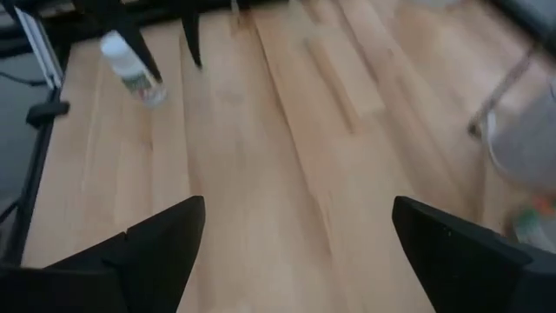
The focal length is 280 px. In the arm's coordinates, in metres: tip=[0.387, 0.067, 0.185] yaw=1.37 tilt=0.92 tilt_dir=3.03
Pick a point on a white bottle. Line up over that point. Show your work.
White bottle: pixel (128, 66)
Going straight down, the gripper lands at: (309, 283)
Gap right in the picture ≈ -0.214 m
Gap up in the picture ≈ 0.245 m
Picture right, in the arm's axes = (cos(yaw), sin(yaw)) = (cos(1.37), sin(1.37)) = (0.199, 0.980)
Picture up, in the arm's axes = (-sin(yaw), cos(yaw)) = (-0.980, 0.199)
Move = gap right × picture right + gap up × picture up = -0.214 × (0.199, 0.980) + 0.245 × (-0.980, 0.199) = (-0.283, -0.161) m
New position = tip + move = (0.387, 0.067) + (-0.283, -0.161) = (0.104, -0.094) m
Distance to move = √((-0.283)² + (-0.161)²) = 0.326 m
Lined up to begin with (within 0.02 m)? 0.326 ≥ 0.02, so no
